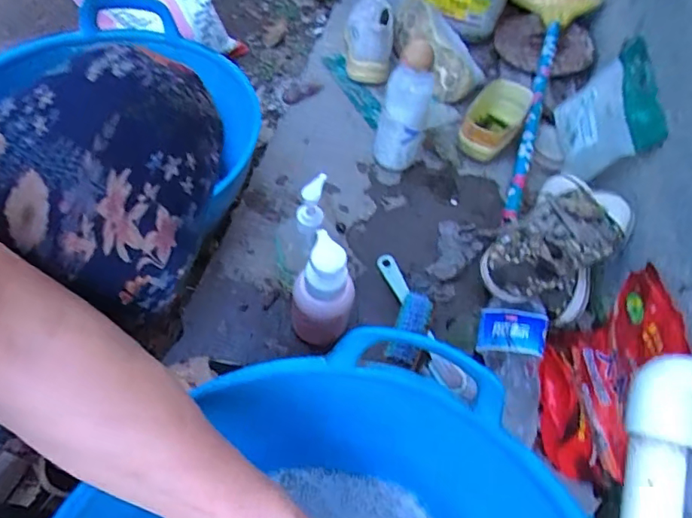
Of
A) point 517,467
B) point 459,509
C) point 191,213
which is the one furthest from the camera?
point 459,509

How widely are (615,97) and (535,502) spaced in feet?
2.098

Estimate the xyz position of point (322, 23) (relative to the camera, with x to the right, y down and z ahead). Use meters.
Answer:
(-0.052, -0.520, 1.093)

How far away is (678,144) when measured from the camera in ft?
2.009

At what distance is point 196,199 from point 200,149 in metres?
0.032

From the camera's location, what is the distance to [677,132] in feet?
2.037

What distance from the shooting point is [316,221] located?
552mm

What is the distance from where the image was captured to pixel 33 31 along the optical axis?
1.011 meters

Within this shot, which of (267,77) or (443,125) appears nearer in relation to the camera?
(443,125)

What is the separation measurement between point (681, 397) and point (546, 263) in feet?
0.957

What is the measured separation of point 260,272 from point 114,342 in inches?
15.02

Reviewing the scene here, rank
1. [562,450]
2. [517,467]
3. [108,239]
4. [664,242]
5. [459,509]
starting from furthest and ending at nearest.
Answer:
[664,242] > [562,450] > [459,509] > [517,467] > [108,239]

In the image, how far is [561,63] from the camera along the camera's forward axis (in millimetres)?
926

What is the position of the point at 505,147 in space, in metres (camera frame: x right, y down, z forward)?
(0.256, -0.178, 0.797)

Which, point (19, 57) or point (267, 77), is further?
point (267, 77)

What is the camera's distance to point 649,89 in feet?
2.333

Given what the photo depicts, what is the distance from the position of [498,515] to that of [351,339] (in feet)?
0.658

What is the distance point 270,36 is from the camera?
1.027 metres

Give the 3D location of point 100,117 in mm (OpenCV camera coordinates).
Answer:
(-138, -80, 276)

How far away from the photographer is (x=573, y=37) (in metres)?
0.909

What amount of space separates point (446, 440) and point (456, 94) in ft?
2.137

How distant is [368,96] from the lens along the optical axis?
33.73 inches

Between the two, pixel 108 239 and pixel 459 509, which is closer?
pixel 108 239
